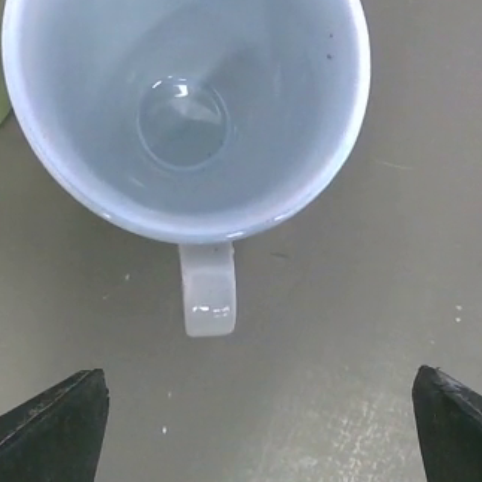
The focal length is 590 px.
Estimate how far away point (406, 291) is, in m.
0.249
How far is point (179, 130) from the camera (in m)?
0.225
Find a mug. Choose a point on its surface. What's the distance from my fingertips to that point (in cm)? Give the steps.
Where the fingertips would meet: at (257, 385), depth ~ 14.9 cm
Mug: at (188, 85), depth ~ 21.8 cm
Forward = object depth - fingertip depth = 21.8 - 14.9 = 6.9 cm
Right of the fingertips ~ -2.5 cm
Down from the fingertips ~ -10.3 cm
Straight-line distance = sqrt(forward**2 + right**2 + down**2) = sqrt(6.9**2 + (-2.5)**2 + (-10.3)**2) = 12.6 cm
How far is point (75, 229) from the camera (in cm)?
22.6
